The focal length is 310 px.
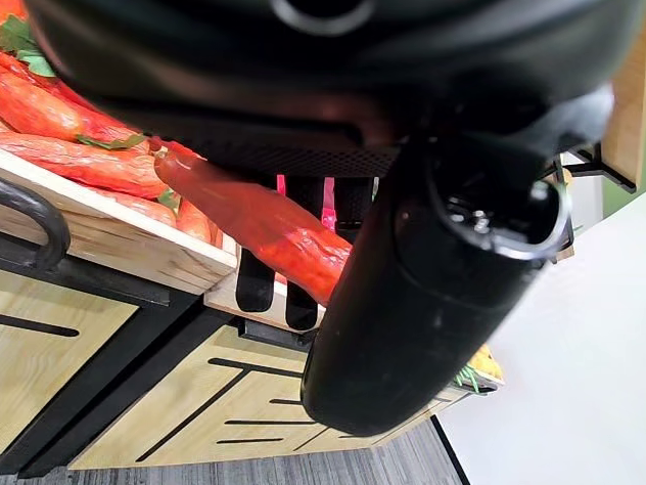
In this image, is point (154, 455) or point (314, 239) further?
point (154, 455)

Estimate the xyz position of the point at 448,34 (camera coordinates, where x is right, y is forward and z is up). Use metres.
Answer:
(0.016, 0.040, 0.027)

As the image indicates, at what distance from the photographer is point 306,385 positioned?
0.08m

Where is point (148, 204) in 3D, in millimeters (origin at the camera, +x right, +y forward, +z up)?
(-150, 277, 33)

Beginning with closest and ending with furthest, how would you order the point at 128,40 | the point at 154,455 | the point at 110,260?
the point at 128,40, the point at 110,260, the point at 154,455

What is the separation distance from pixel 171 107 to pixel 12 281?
1.078 ft

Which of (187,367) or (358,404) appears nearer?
(358,404)

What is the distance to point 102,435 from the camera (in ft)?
1.64

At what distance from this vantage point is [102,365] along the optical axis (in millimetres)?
388

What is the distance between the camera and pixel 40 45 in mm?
52

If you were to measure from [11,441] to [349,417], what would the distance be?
671 millimetres

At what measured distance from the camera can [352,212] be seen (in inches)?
5.57

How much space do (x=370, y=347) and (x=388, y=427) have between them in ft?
0.11

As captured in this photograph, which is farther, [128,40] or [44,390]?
[44,390]

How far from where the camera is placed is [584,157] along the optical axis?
0.97m

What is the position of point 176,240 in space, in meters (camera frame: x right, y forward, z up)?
(-0.125, 0.272, 0.001)

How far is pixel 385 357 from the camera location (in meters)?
0.06

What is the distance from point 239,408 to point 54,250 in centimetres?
46.5

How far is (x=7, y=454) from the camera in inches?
19.30

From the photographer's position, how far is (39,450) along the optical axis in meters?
0.49

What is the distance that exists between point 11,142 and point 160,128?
0.764 ft

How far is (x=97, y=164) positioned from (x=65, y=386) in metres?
0.33

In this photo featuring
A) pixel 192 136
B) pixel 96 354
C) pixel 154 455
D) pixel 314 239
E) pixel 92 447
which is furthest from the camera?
pixel 154 455
